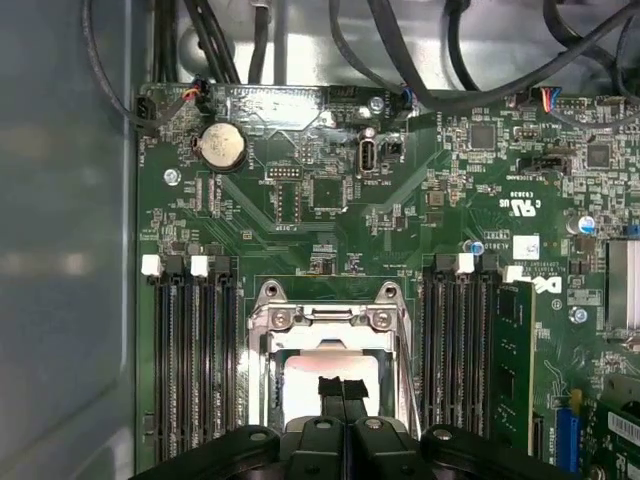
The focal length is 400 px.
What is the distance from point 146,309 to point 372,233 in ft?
0.366

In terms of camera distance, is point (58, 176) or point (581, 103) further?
point (581, 103)

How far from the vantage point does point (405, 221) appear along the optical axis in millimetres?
190

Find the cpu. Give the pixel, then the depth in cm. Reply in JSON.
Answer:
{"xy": [300, 374], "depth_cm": 17.8}

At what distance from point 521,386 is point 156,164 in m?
0.189

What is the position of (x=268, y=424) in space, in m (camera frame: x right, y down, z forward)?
(-0.024, 0.085, 0.185)

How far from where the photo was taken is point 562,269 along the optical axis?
0.633ft

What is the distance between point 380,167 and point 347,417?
0.374 feet

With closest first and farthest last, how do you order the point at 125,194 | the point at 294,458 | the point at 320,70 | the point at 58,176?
the point at 294,458, the point at 58,176, the point at 125,194, the point at 320,70

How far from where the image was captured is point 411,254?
0.623 ft

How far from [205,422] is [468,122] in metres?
0.191

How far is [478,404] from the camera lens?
18.9 cm

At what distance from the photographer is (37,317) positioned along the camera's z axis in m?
0.121

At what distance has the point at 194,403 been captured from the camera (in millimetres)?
184

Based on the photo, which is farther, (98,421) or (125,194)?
(125,194)

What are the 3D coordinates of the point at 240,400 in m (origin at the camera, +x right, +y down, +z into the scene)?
(-0.037, 0.073, 0.186)

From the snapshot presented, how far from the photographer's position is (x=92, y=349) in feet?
0.501

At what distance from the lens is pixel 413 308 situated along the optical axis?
0.190 meters
